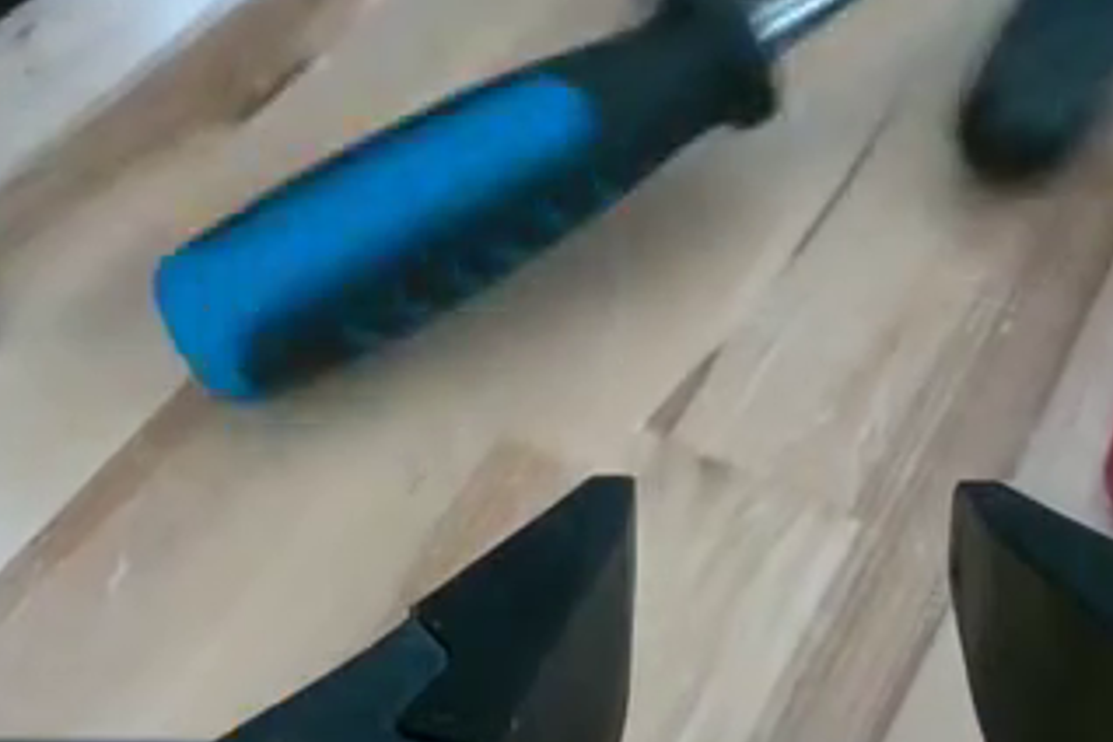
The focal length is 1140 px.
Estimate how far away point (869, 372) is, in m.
0.222
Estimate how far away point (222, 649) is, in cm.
19.9
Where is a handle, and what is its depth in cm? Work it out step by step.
Location: (404, 225)
Endpoints: (177, 346), (757, 42)
Apparent size = sqrt((757 - 177)**2 + (346 - 42)**2) = 655 px
True size ~ 12.1 cm
Distance = focal length * true size / apparent size = 1140 * 12.1 / 655 = 21.1 cm
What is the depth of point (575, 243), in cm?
25.1
